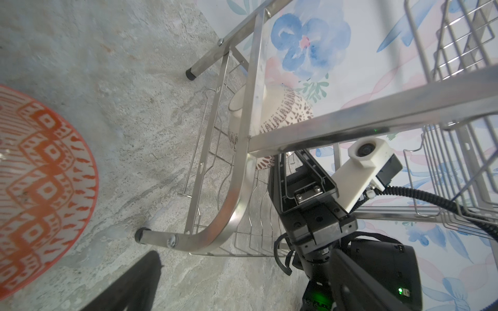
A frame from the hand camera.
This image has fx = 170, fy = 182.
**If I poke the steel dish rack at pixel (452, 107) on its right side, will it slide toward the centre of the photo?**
yes

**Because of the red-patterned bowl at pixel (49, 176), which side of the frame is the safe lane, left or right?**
right

